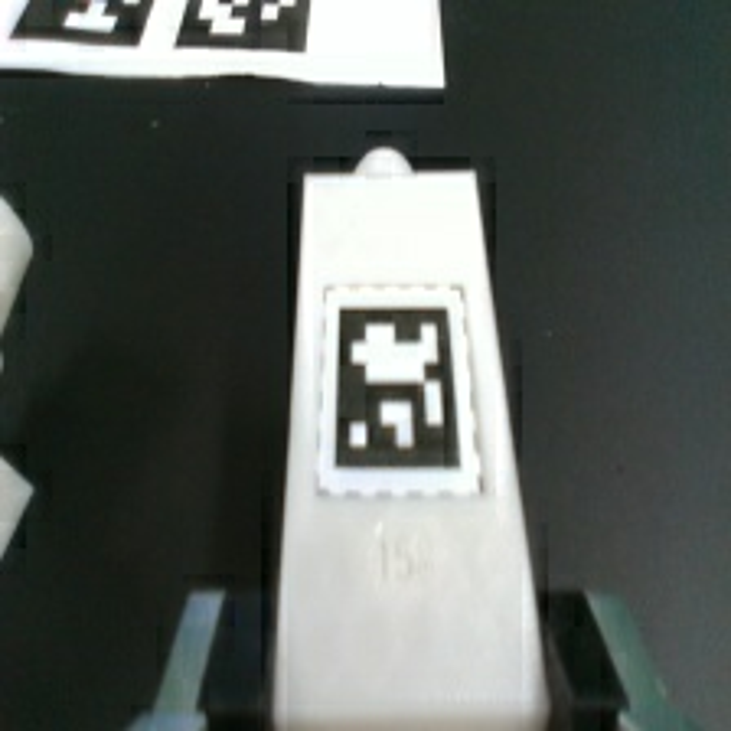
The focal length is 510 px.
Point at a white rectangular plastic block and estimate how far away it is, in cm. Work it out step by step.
Location: (406, 598)
Endpoints: (292, 445), (510, 445)
Apparent size = 510 - 292 = 218 px
Actual size ≈ 3.1 cm
Depth = focal length · actual size / apparent size = 510 · 3.1 / 218 = 7.3 cm
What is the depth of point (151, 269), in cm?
14.6
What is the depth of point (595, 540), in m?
0.11
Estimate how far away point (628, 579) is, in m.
0.11
